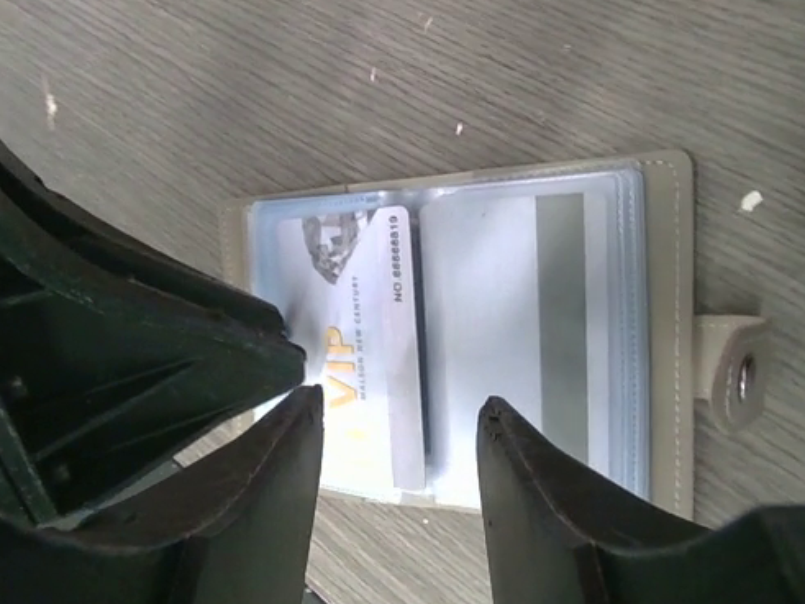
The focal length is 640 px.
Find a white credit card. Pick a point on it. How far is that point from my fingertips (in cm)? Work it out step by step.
Where the fingertips would meet: pixel (397, 407), depth: about 14.9 cm
White credit card: pixel (343, 265), depth: about 19.5 cm
Ahead = object depth - fingertip depth = 19.5 - 14.9 = 4.6 cm
Right of the fingertips: about -1.7 cm
Down from the fingertips: about -3.7 cm
Straight-line distance = sqrt(ahead^2 + right^2 + down^2) = sqrt(4.6^2 + (-1.7)^2 + (-3.7)^2) = 6.1 cm
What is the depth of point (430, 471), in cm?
19.7
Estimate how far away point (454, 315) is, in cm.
18.5
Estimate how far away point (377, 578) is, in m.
0.226
